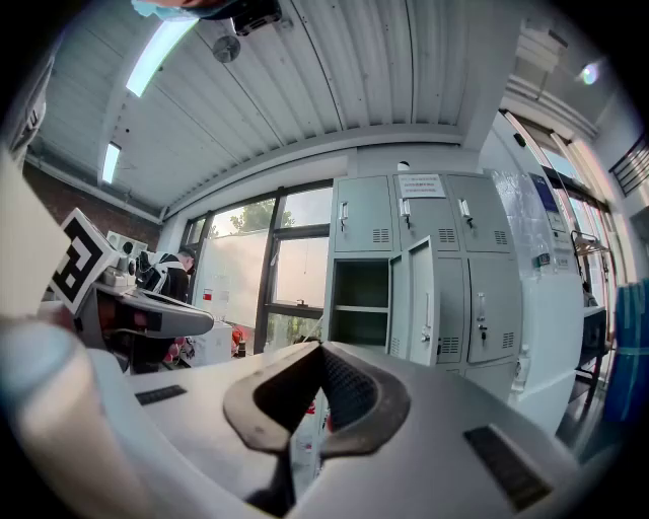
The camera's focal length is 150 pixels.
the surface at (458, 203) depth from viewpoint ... 0.56 metres
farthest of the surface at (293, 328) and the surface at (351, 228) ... the surface at (293, 328)
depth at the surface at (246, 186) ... 1.85 metres
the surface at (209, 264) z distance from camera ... 2.12 metres
